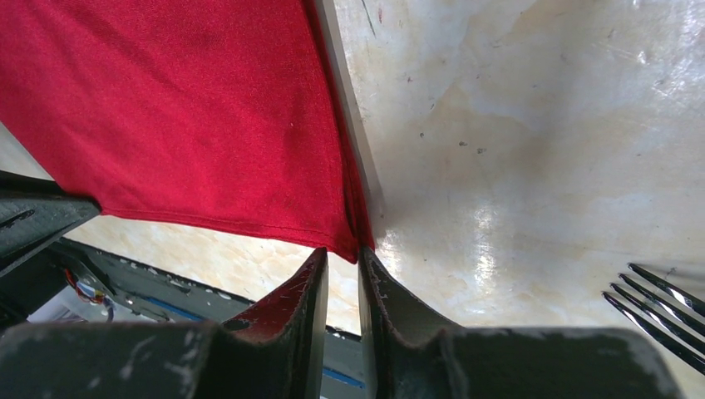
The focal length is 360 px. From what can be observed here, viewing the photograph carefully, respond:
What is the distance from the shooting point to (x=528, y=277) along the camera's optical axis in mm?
131

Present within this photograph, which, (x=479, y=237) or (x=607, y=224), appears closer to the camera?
(x=607, y=224)

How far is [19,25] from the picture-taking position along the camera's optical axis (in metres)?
0.173

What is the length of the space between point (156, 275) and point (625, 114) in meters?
0.363

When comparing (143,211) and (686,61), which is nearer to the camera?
(686,61)

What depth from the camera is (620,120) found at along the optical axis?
0.086m

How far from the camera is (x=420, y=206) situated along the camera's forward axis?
0.133m

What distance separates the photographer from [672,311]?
0.108 m

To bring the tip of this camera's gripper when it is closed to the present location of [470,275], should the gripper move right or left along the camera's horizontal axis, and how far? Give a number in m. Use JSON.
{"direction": "right", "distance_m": 0.051}

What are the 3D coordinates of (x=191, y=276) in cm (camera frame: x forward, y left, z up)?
(29.4, 13.3, -6.1)

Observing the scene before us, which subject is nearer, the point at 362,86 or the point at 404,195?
the point at 362,86

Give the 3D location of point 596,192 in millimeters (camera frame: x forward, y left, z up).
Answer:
(99, -68, 3)

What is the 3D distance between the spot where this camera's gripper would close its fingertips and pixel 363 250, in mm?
17

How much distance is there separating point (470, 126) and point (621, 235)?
0.055 metres

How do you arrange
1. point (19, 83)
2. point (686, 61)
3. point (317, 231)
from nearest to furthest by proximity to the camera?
point (686, 61) < point (317, 231) < point (19, 83)

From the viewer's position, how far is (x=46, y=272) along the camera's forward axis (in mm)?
431

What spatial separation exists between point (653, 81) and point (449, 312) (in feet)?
0.395

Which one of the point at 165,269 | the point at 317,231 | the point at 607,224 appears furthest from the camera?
the point at 165,269

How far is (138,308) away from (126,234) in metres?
0.176

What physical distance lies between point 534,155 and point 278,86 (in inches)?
3.34

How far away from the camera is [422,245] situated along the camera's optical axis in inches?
5.74

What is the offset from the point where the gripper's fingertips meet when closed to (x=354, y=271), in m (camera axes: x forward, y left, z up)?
(0.031, -0.005, -0.014)

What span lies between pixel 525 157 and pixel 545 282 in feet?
0.175

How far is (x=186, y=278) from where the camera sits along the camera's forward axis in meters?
0.307

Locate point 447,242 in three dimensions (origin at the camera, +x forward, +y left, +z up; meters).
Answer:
(0.138, -0.036, -0.015)

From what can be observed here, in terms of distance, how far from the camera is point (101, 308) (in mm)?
544

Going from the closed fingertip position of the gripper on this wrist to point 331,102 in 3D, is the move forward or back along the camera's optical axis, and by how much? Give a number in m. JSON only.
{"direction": "back", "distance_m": 0.031}
